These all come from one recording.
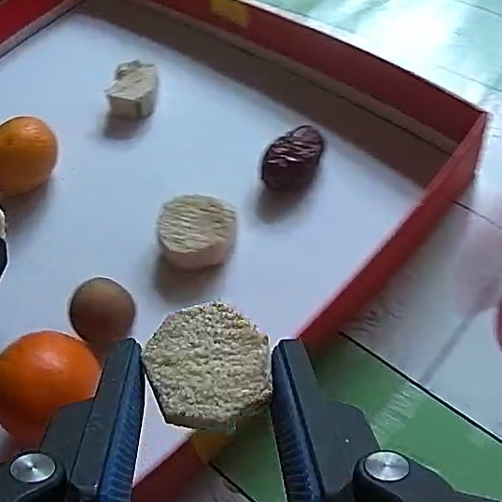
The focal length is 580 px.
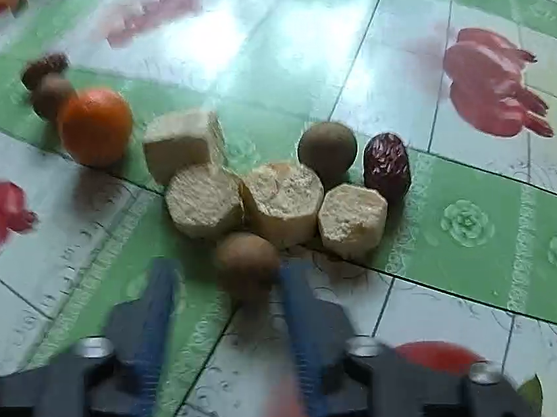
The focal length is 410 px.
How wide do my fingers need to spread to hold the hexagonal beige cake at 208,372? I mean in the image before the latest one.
Maybe 0.026 m.

